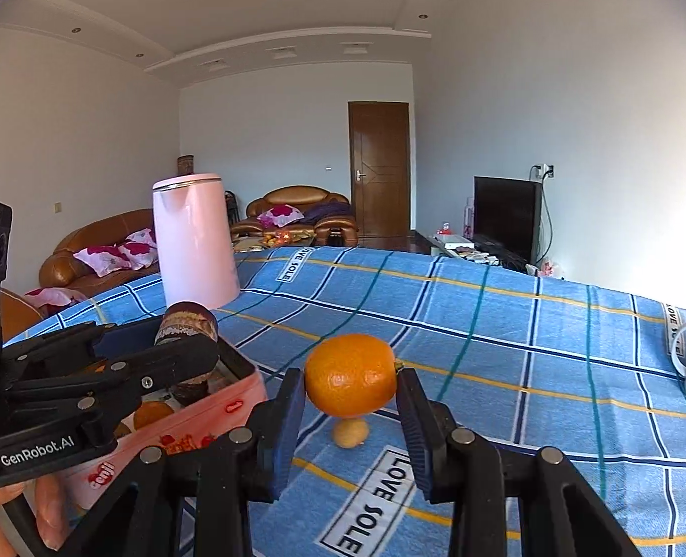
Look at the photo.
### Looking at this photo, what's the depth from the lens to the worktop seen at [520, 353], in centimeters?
29.8 cm

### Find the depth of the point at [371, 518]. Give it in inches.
5.6 in

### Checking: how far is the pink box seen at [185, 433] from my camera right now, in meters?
0.177 m

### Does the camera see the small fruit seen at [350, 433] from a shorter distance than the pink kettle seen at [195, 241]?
yes

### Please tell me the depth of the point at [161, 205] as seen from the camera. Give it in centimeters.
39.9 cm

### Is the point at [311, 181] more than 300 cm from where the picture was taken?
yes

